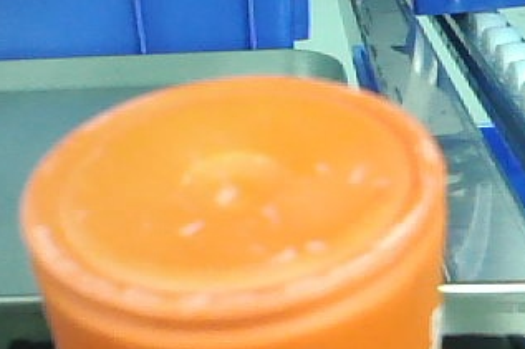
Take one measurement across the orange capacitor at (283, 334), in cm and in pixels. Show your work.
Real size ~ 3.9 cm
Endpoints: (52, 334), (439, 334)
Size in the image = 439 - 52 = 387 px
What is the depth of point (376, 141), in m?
0.09
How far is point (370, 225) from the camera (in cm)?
7.6
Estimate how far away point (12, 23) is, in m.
0.49
